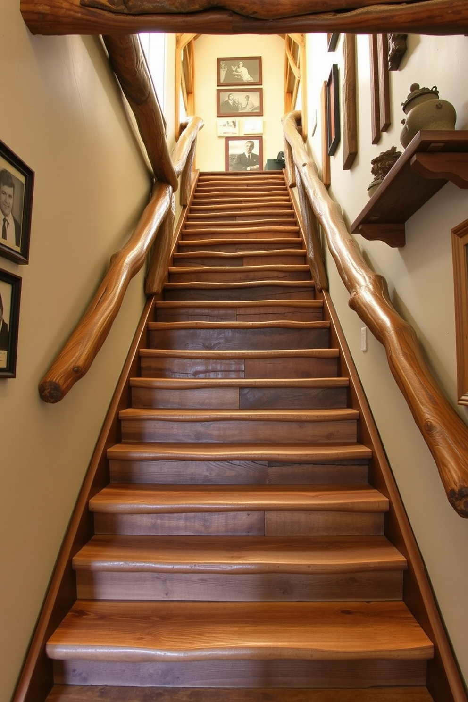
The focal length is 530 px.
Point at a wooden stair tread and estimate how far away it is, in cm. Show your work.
Position in the image: (237, 631)
Opposite edges: (54, 631), (422, 631)
Size in the image = 422 − 54 = 368 px
Actual size ≈ 98.8 cm
Distance = focal length × actual size ÷ size in the image = 530 × 98.8 ÷ 368 = 142.3 cm
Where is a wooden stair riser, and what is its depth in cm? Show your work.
Position in the image: (247, 673)
Opposite edges: (54, 673), (424, 676)
Size in the image = √((424 − 54)² + (676 − 673)²) = 370 px
Actual size ≈ 97.4 cm
Distance = focal length × actual size ÷ size in the image = 530 × 97.4 ÷ 370 = 139.5 cm
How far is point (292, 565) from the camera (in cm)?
151.7
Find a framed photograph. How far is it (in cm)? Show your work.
Position in the image: (332, 110)
Opposite edges: (332, 155), (334, 63)
Size in the image = √((334 − 332)² + (155 − 63)²) = 92 px
Actual size ≈ 47.0 cm
Distance = focal length × actual size ÷ size in the image = 530 × 47.0 ÷ 92 = 270.8 cm
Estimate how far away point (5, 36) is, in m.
1.26
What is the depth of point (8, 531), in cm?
126.9
